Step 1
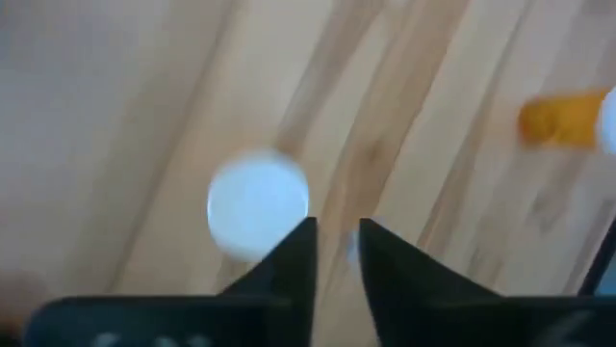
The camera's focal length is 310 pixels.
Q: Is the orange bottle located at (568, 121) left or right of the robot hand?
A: right
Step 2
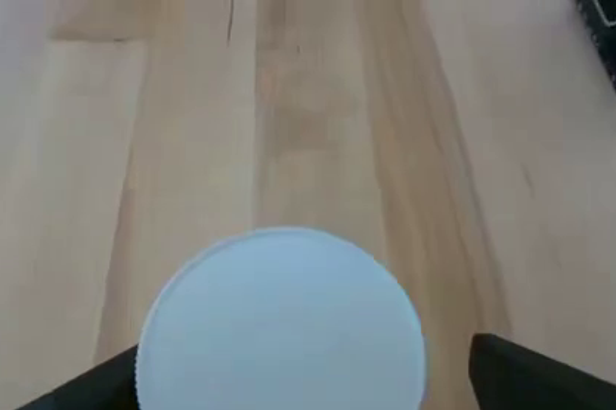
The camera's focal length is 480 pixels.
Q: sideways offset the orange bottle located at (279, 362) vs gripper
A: left: 11 mm
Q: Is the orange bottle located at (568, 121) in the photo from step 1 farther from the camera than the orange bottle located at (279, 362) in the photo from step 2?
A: yes
